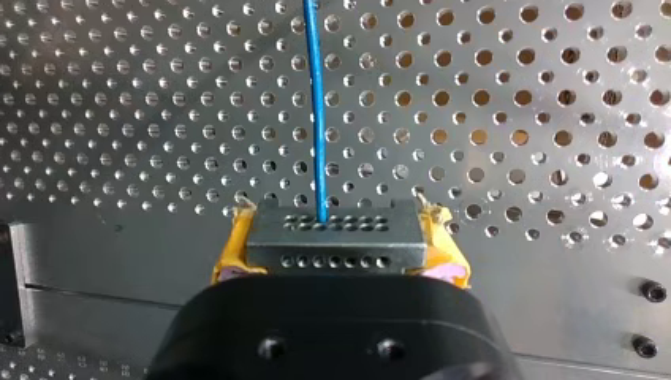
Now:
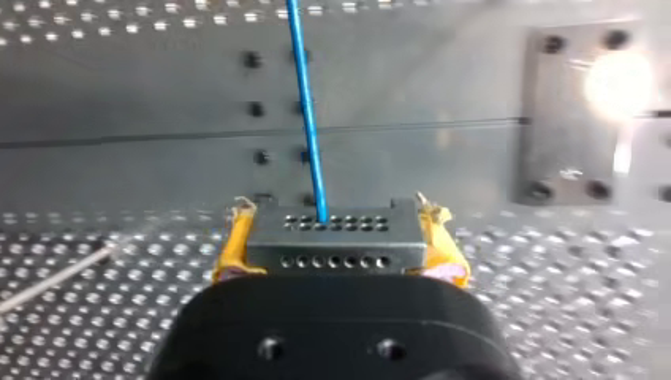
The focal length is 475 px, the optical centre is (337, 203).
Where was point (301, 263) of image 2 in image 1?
moved
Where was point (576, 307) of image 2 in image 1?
out of view
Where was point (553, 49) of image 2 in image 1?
out of view
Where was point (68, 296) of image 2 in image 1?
out of view
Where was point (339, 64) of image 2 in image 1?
out of view
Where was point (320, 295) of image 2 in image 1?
on the gripper
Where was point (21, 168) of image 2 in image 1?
hidden
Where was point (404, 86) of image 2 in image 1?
out of view
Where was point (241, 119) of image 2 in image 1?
[621, 354]
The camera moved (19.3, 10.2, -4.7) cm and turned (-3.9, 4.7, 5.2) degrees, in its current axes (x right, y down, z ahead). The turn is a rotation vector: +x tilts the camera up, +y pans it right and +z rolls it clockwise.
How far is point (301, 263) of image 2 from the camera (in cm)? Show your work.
Match in image 1: it moved, so can't triangulate
Depth by eye ≈ 11.4 cm
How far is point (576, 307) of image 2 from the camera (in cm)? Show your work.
Match in image 1: out of view, so can't triangulate
Depth by eye ≈ 31.4 cm
